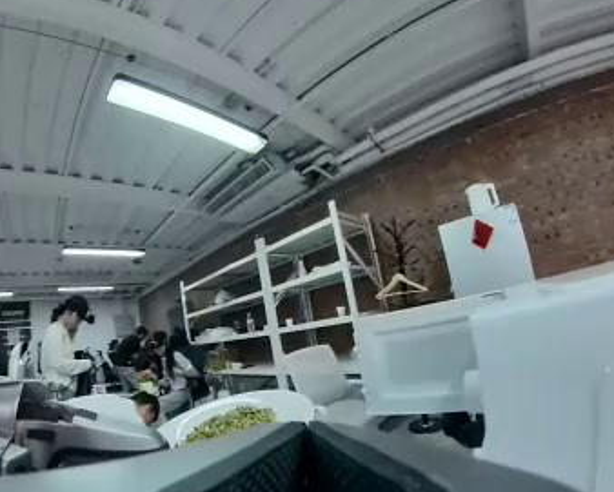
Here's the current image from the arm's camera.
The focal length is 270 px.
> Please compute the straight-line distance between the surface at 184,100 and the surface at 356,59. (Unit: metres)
1.20 m or so.
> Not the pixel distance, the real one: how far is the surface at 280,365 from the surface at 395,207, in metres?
Close to 1.82 m.
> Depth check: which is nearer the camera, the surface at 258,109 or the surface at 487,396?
The surface at 487,396 is nearer.
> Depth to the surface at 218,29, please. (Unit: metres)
Estimated at 1.45 m.
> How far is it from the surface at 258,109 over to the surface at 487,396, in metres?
About 2.44 m, straight-line.
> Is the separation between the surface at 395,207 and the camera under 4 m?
Yes
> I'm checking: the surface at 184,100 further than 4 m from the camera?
No
